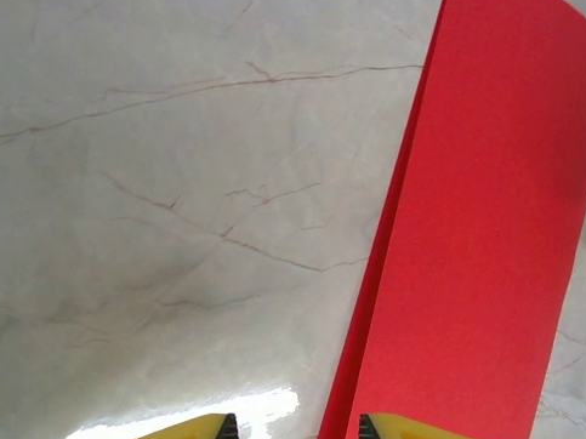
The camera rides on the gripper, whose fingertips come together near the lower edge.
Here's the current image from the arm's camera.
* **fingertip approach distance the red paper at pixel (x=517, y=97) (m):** 0.099
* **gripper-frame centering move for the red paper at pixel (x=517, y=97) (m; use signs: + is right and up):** [0.075, 0.051]
